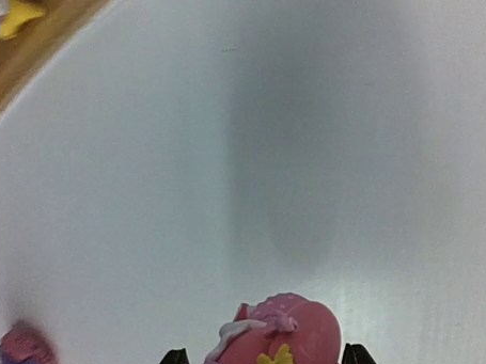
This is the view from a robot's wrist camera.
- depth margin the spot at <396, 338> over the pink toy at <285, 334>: 3 inches
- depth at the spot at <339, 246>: 7 inches
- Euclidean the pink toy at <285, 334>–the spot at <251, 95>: 5 inches
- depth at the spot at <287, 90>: 7 inches
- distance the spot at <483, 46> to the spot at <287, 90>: 4 inches
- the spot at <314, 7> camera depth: 7 inches
